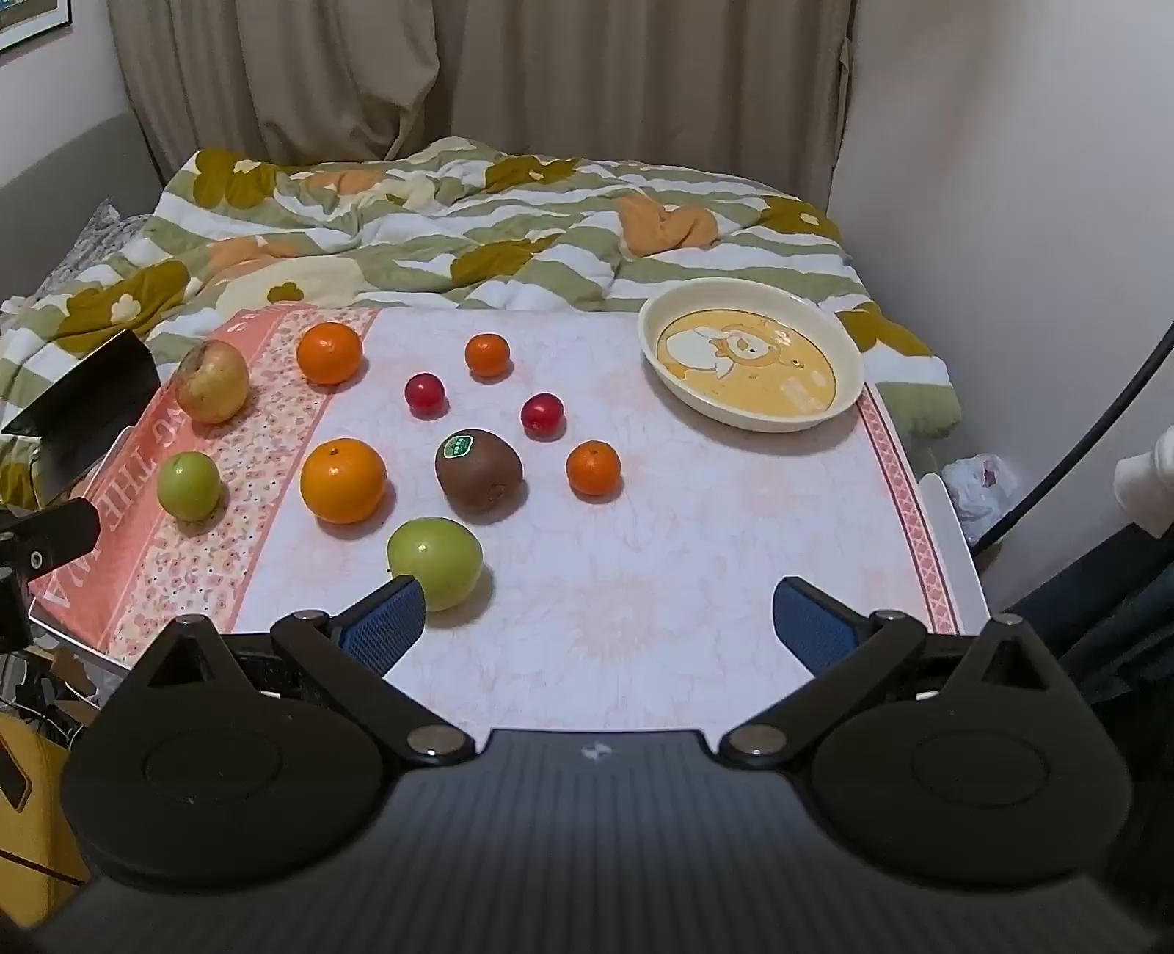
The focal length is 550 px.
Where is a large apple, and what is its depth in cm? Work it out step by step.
Location: (434, 551)
Edge pixels: (404, 523), (470, 593)
Size in the image = √((470 − 404)² + (593 − 523)²) = 96 px
Actual size ≈ 5.3 cm
Distance from the camera = focal length × actual size ÷ size in the image = 550 × 5.3 ÷ 96 = 30.4 cm
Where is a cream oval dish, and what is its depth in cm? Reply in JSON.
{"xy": [752, 356], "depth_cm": 47.4}
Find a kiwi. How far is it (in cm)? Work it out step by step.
Location: (478, 468)
Edge pixels: (457, 432), (497, 503)
Size in the image = √((497 − 457)² + (503 − 432)²) = 81 px
Actual size ≈ 5.3 cm
Distance from the camera = focal length × actual size ÷ size in the image = 550 × 5.3 ÷ 81 = 36.0 cm
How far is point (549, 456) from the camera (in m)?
0.393
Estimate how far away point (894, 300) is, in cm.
107.2
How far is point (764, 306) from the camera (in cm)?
51.3
